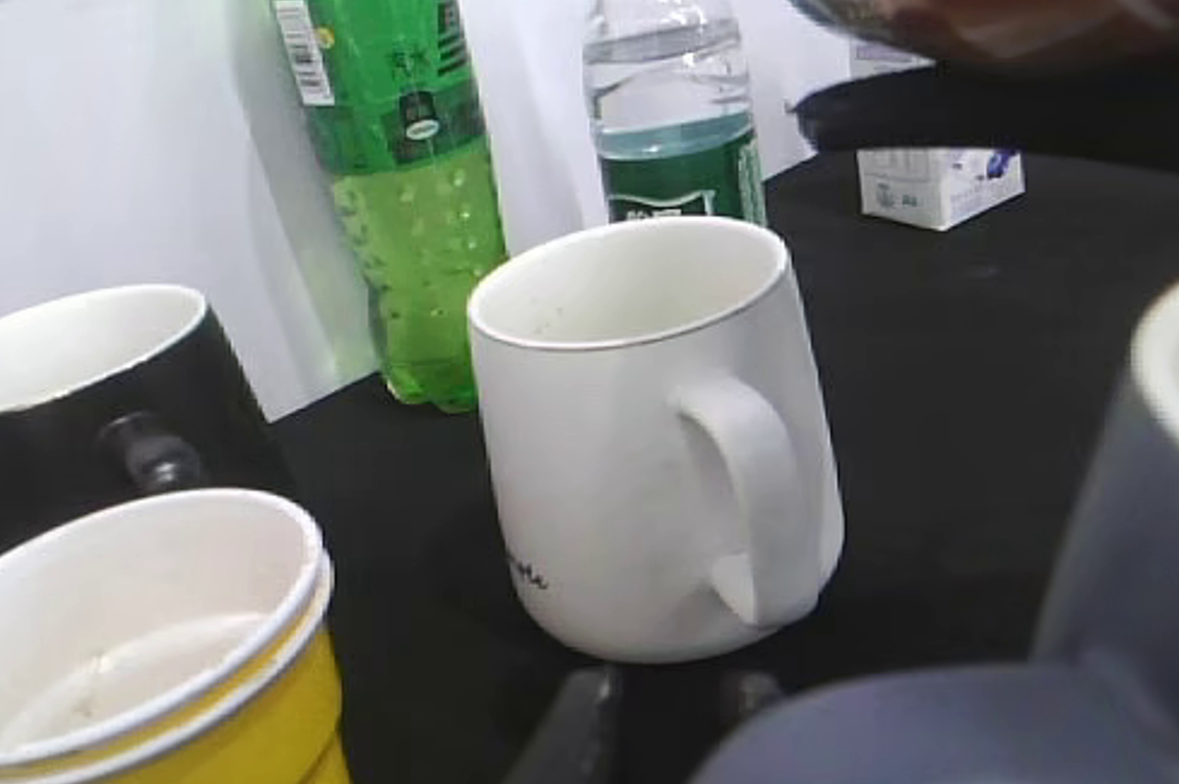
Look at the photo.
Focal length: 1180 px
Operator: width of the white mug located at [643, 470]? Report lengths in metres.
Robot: 0.082 metres.
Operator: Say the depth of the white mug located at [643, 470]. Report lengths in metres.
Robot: 0.266 metres.
